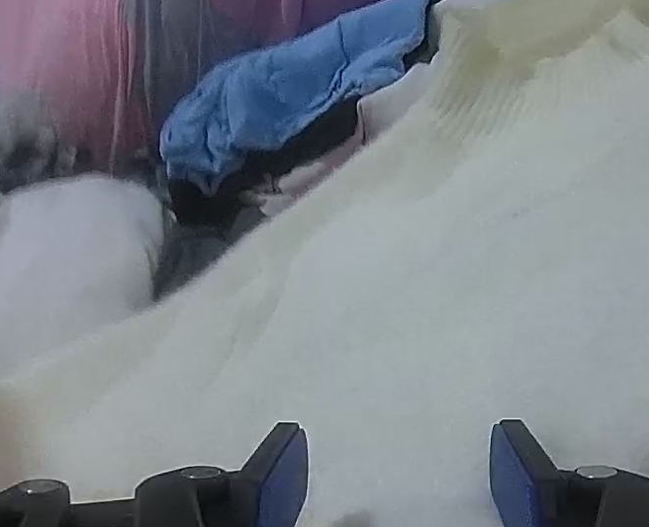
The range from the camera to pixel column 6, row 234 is 0.460 meters.
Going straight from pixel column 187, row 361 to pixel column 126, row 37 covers 0.340 meters.
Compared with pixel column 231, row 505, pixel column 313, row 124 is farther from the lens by 0.329 meters.
